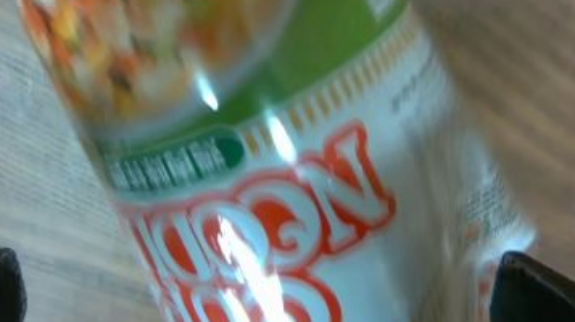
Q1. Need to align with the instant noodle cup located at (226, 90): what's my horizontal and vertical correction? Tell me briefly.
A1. Shift it 0.005 m to the left and 0.032 m up.

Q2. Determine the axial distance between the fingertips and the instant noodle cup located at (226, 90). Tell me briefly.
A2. It's 0.012 m.

